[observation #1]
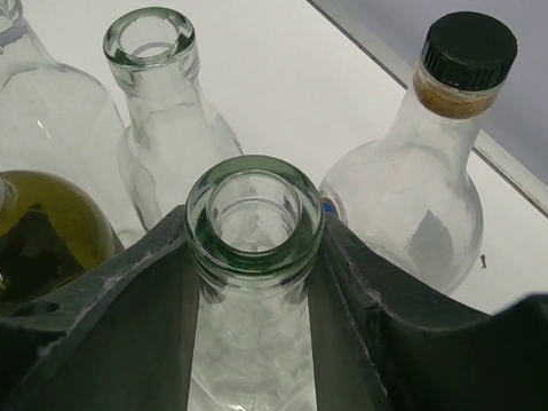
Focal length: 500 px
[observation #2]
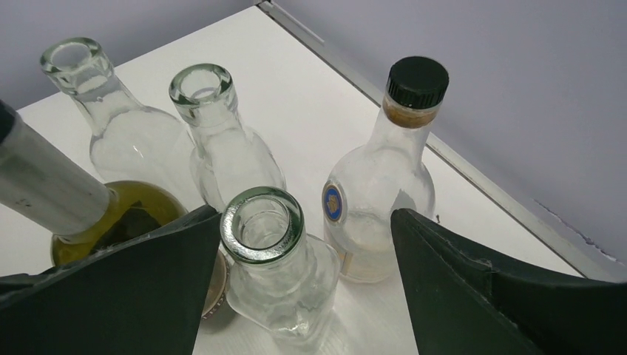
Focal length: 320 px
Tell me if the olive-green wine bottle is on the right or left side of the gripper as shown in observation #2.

left

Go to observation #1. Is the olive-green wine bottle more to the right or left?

left

